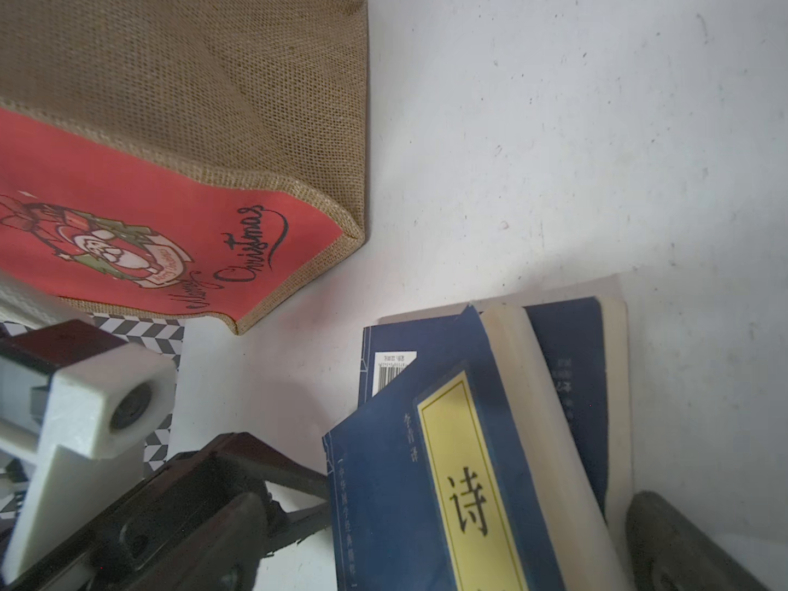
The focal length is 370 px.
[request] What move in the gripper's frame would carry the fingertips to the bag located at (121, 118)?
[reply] left: 11.9 centimetres, up: 8.3 centimetres and forward: 9.7 centimetres
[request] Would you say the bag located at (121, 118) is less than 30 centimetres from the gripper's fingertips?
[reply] yes
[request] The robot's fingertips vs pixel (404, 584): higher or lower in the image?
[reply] higher
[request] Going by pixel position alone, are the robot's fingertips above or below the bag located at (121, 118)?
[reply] below
